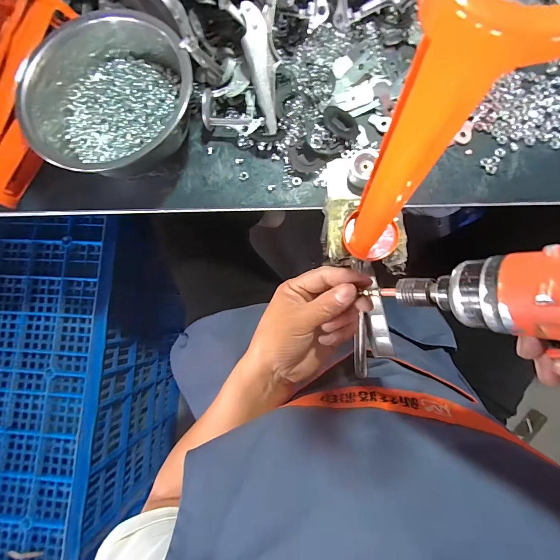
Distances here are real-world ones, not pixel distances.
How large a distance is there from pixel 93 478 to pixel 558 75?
0.919m

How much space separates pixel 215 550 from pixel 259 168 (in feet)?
1.143

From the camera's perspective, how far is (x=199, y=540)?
19.8cm

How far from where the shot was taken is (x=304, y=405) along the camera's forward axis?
0.927ft

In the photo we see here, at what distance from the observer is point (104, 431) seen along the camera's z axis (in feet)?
1.916

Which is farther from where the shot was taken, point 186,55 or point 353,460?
point 186,55

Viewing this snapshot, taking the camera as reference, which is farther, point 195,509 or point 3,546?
point 3,546

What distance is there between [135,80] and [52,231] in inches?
14.17

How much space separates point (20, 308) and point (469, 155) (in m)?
0.765

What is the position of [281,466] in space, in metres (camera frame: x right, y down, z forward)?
(0.000, 0.129, 0.221)

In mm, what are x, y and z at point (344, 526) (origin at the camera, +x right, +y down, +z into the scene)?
(37, 143, 187)

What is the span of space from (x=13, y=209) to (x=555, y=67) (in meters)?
0.672

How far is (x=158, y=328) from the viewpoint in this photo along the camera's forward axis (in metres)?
0.856

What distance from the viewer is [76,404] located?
53.9 centimetres

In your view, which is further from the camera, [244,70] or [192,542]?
[244,70]

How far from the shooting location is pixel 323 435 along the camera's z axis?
0.787ft

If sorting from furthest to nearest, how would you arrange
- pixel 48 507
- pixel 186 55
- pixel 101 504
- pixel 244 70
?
pixel 101 504 > pixel 48 507 > pixel 244 70 > pixel 186 55

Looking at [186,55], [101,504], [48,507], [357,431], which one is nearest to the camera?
[357,431]

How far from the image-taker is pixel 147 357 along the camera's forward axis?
75.7 centimetres

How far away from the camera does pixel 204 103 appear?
0.342m

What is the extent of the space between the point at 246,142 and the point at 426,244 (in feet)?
2.531

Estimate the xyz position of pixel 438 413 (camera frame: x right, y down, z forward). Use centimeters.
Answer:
(13.0, 11.0, 26.4)

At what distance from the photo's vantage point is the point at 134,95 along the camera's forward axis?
0.369 metres
